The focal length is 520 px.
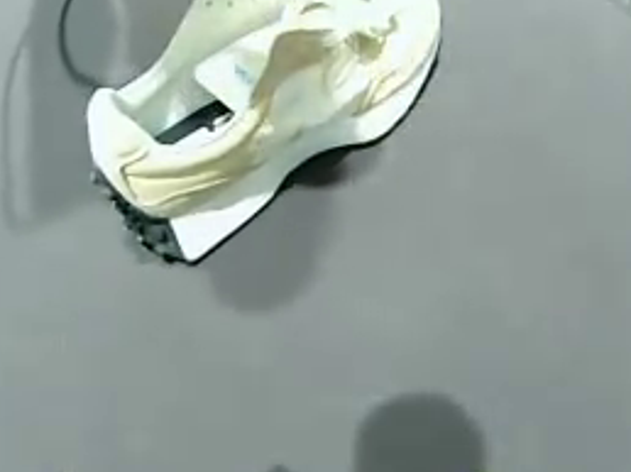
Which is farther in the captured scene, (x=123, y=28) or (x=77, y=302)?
(x=123, y=28)

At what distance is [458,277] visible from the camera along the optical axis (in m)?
0.316

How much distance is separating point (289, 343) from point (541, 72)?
29.8 cm

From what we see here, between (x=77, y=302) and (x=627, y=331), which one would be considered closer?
(x=627, y=331)

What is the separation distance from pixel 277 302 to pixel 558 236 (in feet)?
0.630

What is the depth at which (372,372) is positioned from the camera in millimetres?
295

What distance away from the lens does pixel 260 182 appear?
1.142 feet

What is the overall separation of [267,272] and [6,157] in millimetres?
286

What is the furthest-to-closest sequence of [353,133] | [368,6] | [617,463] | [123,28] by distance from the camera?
[123,28]
[353,133]
[368,6]
[617,463]

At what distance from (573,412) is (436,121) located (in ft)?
0.733

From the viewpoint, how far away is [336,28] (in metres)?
0.298

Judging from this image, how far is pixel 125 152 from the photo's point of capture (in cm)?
27.4

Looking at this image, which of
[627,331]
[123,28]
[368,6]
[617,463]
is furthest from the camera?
[123,28]

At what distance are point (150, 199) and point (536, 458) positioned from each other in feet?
0.908

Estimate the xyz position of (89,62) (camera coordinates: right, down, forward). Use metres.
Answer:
(-0.218, -0.177, 0.457)

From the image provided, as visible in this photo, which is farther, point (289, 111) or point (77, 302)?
point (77, 302)

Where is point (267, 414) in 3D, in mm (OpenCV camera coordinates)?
(-28, 104, 290)

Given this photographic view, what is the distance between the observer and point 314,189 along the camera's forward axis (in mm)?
356

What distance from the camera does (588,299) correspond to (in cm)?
29.9

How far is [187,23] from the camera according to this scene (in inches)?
12.10

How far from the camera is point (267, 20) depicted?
13.33 inches

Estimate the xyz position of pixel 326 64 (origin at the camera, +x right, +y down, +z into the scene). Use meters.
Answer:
(0.007, -0.106, 0.309)

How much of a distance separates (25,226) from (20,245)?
1.8cm
